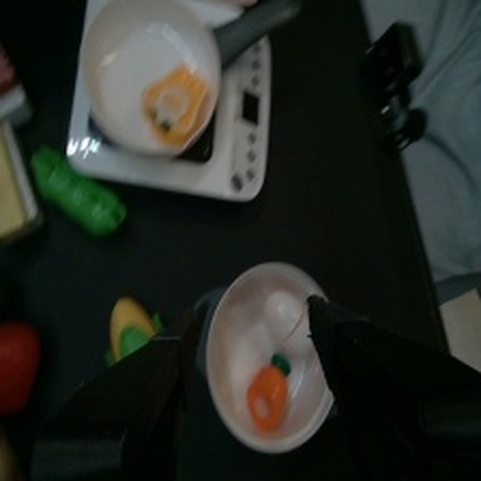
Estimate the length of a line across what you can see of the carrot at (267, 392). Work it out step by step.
Real size ≈ 3.4 cm
Opposite edges: (247, 391), (286, 394)
Size in pixels = √((286 - 247)² + (394 - 391)²) = 39 px
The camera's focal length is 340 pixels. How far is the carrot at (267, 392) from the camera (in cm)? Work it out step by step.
Depth = focal length × real size / size in pixels = 340 × 3.4 / 39 = 29.6 cm
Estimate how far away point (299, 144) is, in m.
0.370
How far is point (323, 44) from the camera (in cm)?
39.5
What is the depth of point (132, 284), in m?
0.314
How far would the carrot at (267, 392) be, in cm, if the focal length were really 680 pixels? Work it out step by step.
Depth = focal length × real size / size in pixels = 680 × 3.4 / 39 = 59.3 cm
